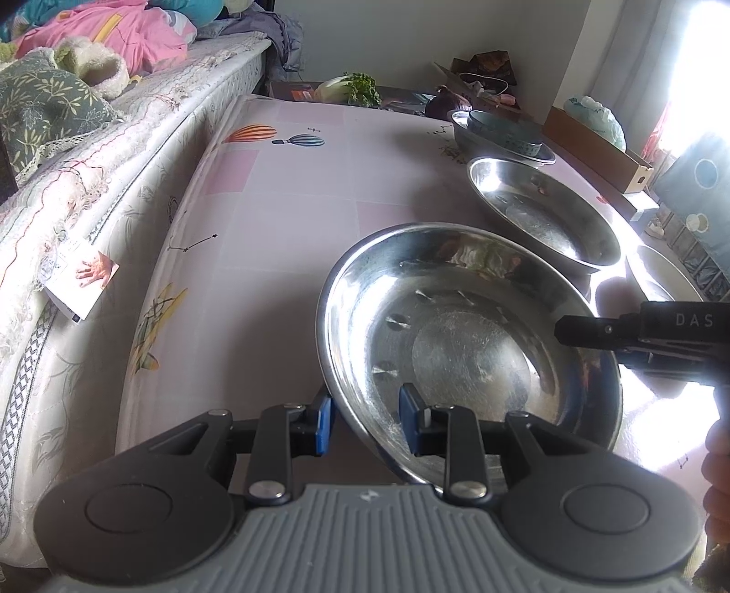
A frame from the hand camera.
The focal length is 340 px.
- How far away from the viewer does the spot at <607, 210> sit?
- 451 millimeters
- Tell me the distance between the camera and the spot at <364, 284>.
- 182 millimeters
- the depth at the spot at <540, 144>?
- 396 millimeters
